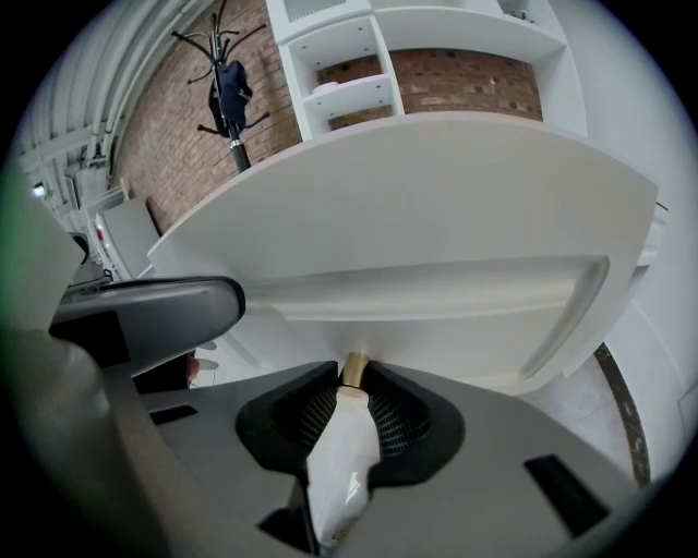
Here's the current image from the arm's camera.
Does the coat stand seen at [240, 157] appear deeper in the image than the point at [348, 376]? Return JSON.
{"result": true}
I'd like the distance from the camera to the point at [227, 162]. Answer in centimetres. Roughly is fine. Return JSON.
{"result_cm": 74}
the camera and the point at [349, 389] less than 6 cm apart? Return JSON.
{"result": false}
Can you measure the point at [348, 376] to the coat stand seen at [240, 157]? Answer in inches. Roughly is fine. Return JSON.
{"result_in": 28}
